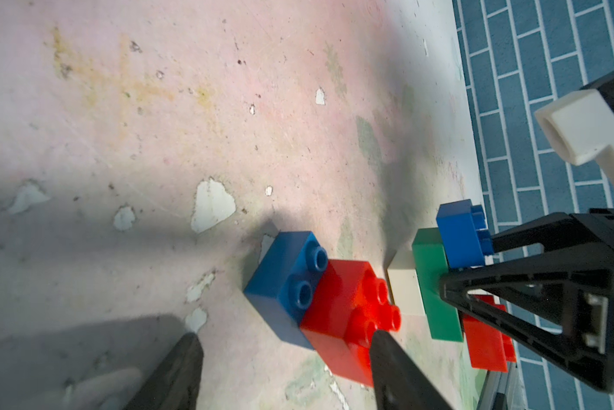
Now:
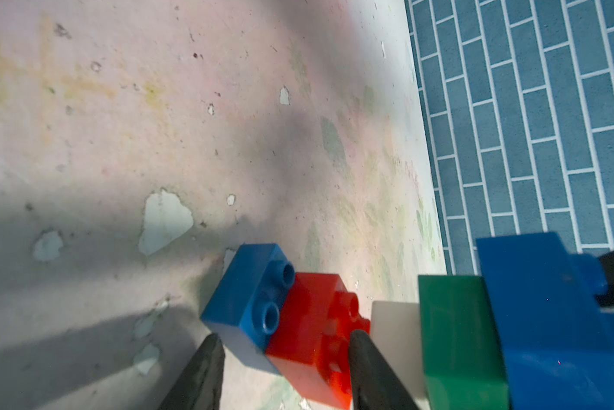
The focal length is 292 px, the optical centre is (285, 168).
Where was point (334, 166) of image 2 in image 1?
[369, 164]
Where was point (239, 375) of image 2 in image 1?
[273, 348]
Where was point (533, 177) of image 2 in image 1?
[601, 182]
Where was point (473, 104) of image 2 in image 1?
[529, 102]
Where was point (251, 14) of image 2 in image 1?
[289, 21]
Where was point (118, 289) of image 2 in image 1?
[174, 258]
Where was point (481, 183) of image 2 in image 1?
[538, 187]
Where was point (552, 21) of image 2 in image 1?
out of view
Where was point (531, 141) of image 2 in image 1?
hidden
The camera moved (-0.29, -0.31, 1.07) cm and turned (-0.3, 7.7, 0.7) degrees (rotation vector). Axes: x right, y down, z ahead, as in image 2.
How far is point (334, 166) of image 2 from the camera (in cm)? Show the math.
Same point in image 1: (369, 164)
Lens distortion: small
Corrected for the turn = (369, 164) rotated by (0.3, -7.7, -0.7) degrees = (328, 162)
Parallax in x = 328 - 334 = -6 px, too small to triangulate
Depth ≈ 20.7 cm
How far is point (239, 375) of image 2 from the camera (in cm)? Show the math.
Same point in image 1: (273, 348)
Lens distortion: small, but non-square pixels can throw off triangulation
Depth ≈ 10.9 cm
